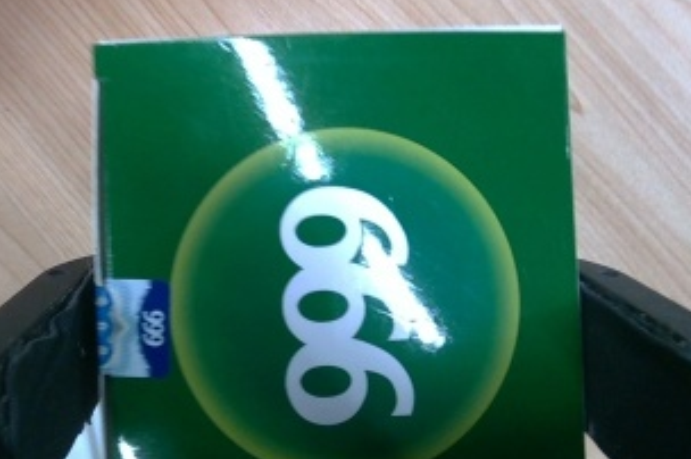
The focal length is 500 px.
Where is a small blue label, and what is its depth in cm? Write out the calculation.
Location: (132, 298)
Opposite edges: (132, 280), (132, 376)
Apparent size = 376 - 280 = 96 px
Actual size ≈ 1.5 cm
Depth = focal length * actual size / apparent size = 500 * 1.5 / 96 = 7.8 cm
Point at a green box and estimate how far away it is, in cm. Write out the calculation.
Location: (339, 298)
Opposite edges: (98, 285), (575, 271)
Apparent size = sqrt((575 - 98)^2 + (285 - 271)^2) = 477 px
Actual size ≈ 7.7 cm
Depth = focal length * actual size / apparent size = 500 * 7.7 / 477 = 8.1 cm
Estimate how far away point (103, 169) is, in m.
0.080
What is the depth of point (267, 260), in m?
0.079
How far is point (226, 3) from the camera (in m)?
0.153
